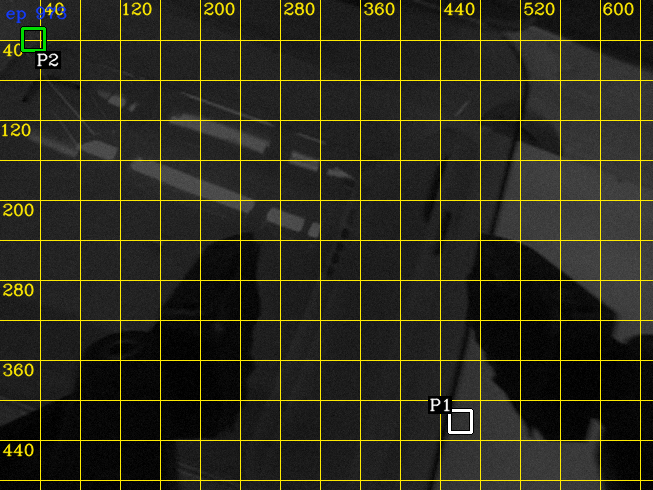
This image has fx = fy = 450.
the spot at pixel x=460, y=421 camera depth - 201 mm.
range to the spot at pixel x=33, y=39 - 229 mm.
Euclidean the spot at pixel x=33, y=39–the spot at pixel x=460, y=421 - 287 mm.
